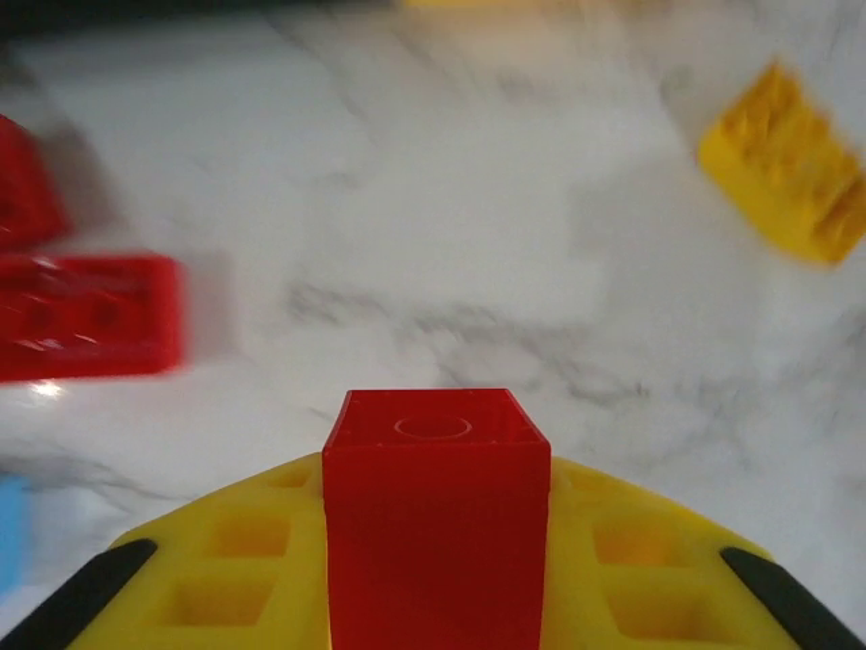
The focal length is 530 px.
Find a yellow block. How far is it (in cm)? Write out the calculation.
Location: (784, 164)
Edge pixels: (733, 106), (857, 243)
Size in pixels = √((857 - 733)² + (243 - 106)²) = 185 px
Actual size ≈ 6.1 cm
Distance from the camera = focal length × actual size / size in pixels = 530 × 6.1 / 185 = 17.5 cm
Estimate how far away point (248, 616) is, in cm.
5.7
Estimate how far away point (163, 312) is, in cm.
13.6
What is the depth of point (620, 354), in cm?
18.0
